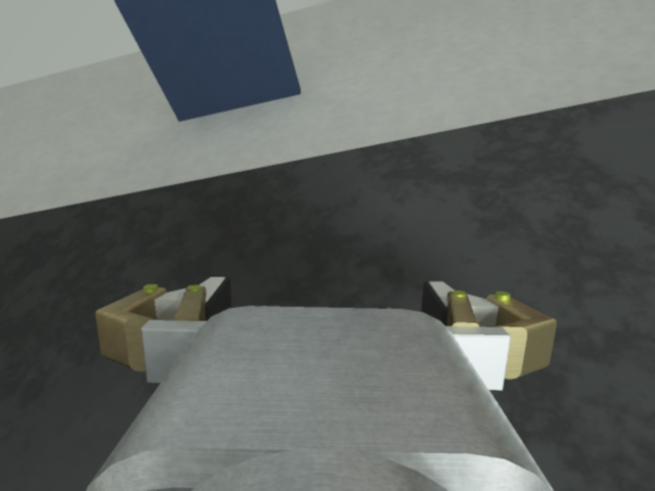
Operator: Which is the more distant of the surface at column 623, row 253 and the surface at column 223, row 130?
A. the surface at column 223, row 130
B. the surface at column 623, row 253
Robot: A
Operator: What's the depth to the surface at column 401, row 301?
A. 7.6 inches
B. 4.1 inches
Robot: A
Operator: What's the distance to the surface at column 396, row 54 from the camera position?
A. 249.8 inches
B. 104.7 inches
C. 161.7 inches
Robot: B
